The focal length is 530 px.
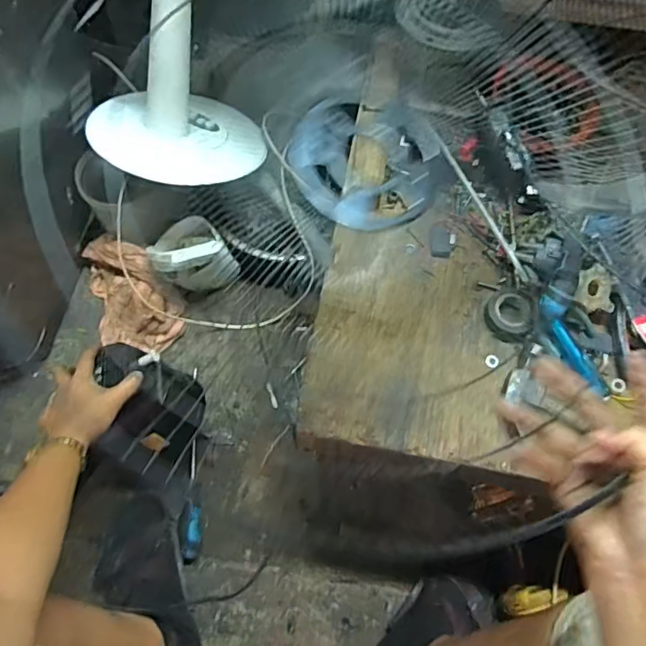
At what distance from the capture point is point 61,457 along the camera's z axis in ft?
1.770

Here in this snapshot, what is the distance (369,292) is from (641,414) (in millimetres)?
327

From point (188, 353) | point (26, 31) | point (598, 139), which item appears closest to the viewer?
point (598, 139)

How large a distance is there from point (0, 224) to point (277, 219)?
43.8cm

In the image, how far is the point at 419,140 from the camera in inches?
27.10

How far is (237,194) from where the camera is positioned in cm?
89.7

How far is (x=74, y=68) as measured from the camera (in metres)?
0.824

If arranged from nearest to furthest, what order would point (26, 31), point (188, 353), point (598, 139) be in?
point (598, 139) → point (26, 31) → point (188, 353)

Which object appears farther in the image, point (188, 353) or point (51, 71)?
point (188, 353)

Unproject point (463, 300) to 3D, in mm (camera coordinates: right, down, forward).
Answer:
(171, -27, 637)

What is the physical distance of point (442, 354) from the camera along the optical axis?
0.612m

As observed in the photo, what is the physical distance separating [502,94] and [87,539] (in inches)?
34.83

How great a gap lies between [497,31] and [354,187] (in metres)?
0.411

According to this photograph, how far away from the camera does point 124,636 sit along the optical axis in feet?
1.974

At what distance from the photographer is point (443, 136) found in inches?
27.20

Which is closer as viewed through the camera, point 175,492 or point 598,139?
point 598,139

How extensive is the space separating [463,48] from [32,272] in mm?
760

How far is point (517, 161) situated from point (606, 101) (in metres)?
0.117

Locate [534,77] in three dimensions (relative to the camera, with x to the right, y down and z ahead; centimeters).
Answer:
(26.5, -30.6, 65.3)

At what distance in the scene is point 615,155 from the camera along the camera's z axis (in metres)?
0.628

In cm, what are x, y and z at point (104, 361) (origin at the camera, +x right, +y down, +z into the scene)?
(-28.9, 5.1, 70.3)

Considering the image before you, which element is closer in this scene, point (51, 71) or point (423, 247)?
point (423, 247)

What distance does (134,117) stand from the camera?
840mm
